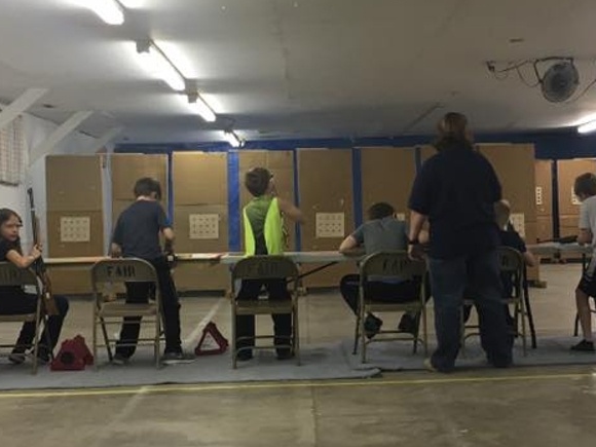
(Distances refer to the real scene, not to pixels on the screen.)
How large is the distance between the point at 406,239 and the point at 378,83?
4696 millimetres

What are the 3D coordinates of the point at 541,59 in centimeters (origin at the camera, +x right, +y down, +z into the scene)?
(283, -191, 888)

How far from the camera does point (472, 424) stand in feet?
13.7

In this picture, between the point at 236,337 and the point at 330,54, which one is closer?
the point at 236,337

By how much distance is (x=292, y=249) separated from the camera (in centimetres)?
1220

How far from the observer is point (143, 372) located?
19.2 ft

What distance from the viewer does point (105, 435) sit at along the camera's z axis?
4.27 m

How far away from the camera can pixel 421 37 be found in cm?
766

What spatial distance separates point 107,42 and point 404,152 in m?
5.73

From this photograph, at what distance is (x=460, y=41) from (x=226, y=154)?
5092 mm

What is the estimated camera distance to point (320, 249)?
1195cm

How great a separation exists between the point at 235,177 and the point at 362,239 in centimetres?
654

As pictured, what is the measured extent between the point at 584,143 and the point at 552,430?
14.9 m

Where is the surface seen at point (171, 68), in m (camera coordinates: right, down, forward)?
(-1.43, -1.76, 8.85)

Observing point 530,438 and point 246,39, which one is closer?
point 530,438

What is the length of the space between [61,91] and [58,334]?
4.84m

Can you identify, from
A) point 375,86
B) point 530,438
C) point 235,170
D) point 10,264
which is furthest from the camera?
point 235,170

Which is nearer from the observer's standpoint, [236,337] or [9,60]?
[236,337]

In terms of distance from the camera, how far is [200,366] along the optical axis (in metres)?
6.00

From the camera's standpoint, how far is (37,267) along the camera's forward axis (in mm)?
6133

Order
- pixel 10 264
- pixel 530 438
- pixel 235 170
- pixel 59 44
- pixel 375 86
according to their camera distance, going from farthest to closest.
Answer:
pixel 235 170 → pixel 375 86 → pixel 59 44 → pixel 10 264 → pixel 530 438

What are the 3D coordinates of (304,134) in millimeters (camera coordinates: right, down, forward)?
(156, -1949, 16906)

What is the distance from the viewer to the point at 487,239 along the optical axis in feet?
17.3
